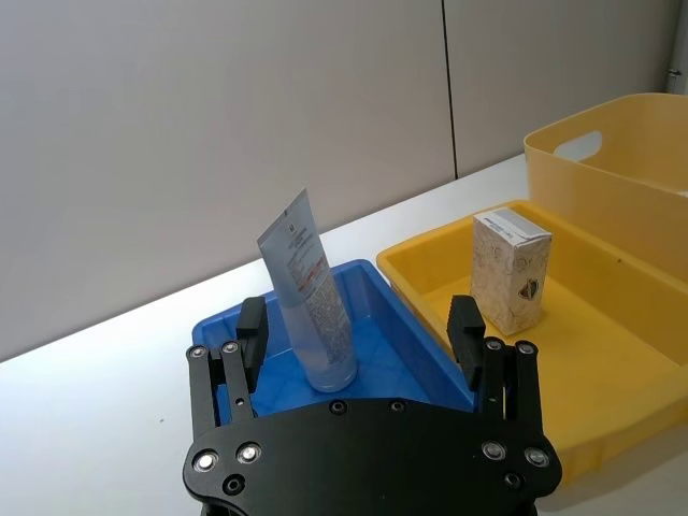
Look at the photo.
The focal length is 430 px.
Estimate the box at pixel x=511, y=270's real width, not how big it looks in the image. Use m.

0.070 meters or so.

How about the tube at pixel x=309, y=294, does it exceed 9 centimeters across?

No

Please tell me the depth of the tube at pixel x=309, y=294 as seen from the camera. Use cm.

Close to 30.9 centimeters.

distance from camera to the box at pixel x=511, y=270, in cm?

Estimated at 35.0 centimeters.

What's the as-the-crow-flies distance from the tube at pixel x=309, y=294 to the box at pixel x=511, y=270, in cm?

Approximately 17.0 centimeters.

